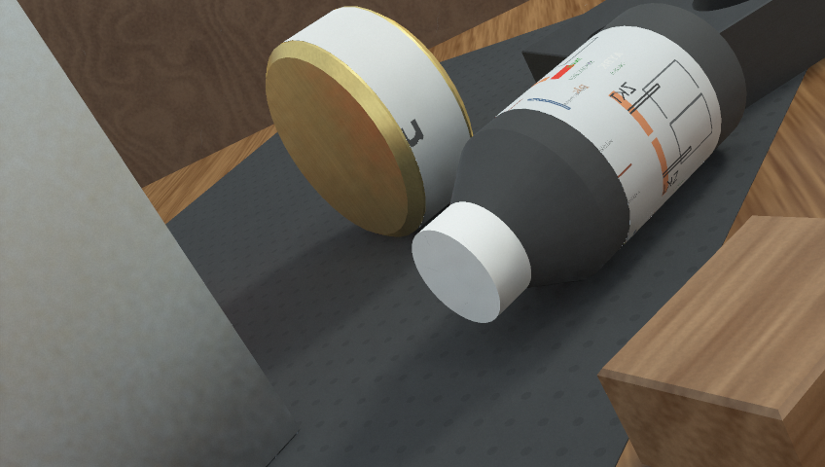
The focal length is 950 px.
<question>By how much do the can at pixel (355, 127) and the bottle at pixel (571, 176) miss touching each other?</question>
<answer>41 mm</answer>
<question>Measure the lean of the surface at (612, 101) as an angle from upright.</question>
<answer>41°</answer>
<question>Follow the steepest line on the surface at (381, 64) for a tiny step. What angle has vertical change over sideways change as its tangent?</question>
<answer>57°</answer>
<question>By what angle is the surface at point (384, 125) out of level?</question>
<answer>84°</answer>
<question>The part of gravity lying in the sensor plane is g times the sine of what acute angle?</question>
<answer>70°</answer>
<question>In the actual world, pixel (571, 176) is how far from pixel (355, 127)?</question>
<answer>111 mm</answer>
